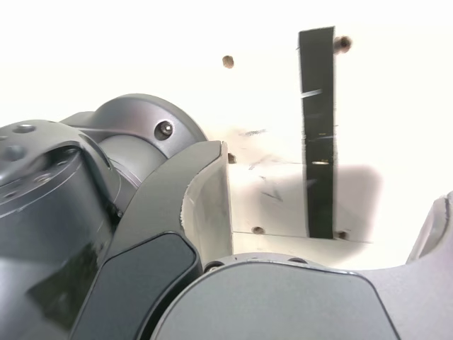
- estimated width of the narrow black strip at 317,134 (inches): 0.8
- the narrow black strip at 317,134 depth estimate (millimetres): 179
